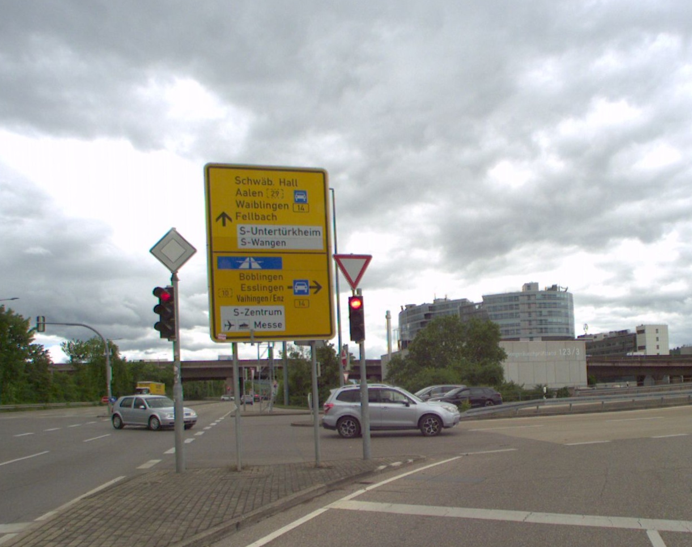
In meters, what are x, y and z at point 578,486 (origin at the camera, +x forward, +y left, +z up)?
(7.35, -3.43, -3.03)

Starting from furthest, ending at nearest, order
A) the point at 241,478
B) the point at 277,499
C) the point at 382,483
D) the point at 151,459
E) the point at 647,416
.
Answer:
the point at 647,416 > the point at 151,459 > the point at 241,478 > the point at 382,483 > the point at 277,499

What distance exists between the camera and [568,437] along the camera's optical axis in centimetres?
1425

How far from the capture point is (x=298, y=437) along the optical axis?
1781 cm

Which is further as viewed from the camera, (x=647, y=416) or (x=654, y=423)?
(x=647, y=416)

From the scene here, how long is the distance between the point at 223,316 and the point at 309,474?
3327 mm

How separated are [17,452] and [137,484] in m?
9.11

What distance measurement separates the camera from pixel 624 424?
1794 cm

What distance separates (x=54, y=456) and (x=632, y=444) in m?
14.6

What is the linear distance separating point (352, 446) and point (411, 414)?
2956 mm

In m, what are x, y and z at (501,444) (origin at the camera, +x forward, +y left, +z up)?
(13.33, -4.03, -4.28)

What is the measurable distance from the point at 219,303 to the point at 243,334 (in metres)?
0.69

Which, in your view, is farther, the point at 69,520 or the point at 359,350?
the point at 359,350

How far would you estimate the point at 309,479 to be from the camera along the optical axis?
8.18 m

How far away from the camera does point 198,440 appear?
59.0ft

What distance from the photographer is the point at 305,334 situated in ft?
34.5

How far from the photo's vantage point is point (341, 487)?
791 cm

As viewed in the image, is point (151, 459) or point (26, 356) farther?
point (26, 356)

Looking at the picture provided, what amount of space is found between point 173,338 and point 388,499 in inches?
201

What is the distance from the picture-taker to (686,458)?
9588 millimetres

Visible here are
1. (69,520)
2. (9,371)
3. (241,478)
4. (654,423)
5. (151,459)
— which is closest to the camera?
(69,520)

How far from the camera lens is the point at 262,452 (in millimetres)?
14101

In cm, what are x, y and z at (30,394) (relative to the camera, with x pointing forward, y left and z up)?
(6652, 3572, -1402)
